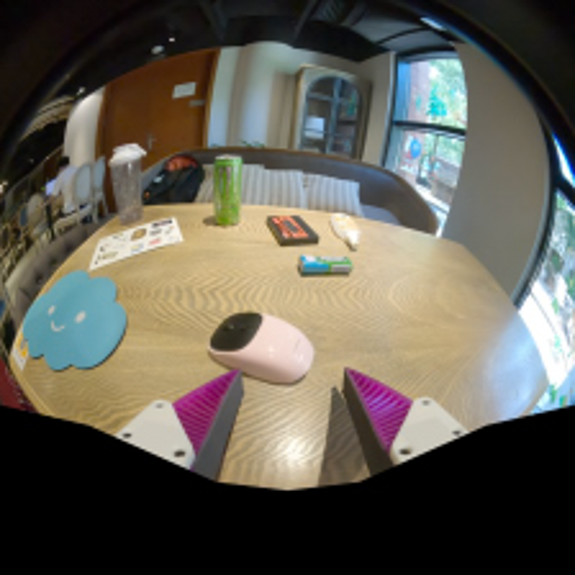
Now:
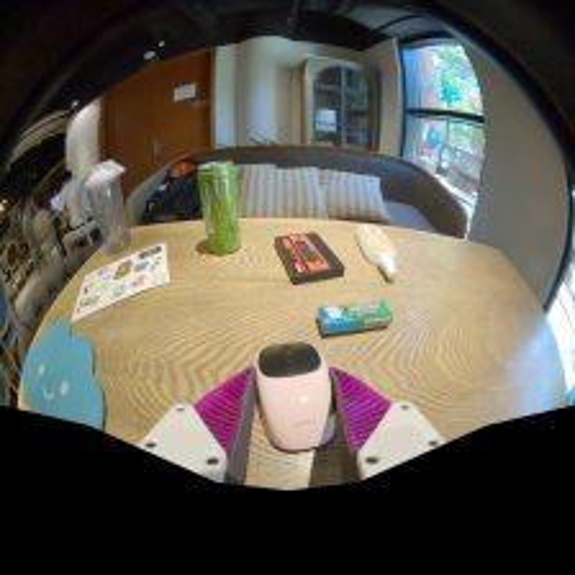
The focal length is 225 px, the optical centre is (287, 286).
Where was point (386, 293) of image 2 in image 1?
[349, 255]
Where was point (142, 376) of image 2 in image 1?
[164, 297]
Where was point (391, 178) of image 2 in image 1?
[369, 184]
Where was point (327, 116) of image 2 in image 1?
[316, 124]
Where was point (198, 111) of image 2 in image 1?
[195, 110]
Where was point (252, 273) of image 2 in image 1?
[249, 238]
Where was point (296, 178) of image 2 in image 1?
[282, 179]
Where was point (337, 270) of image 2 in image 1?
[313, 239]
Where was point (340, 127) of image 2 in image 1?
[327, 134]
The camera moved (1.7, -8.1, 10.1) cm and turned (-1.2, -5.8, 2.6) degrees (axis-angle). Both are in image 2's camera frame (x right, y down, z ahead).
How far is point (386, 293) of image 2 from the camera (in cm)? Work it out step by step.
Match in image 1: (349, 255)
Lens distortion: too large to triangulate
Depth by eye ≈ 29.4 cm
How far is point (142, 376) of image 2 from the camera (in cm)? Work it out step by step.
Match in image 1: (164, 297)
Lens distortion: too large to triangulate
Depth by eye ≈ 18.9 cm
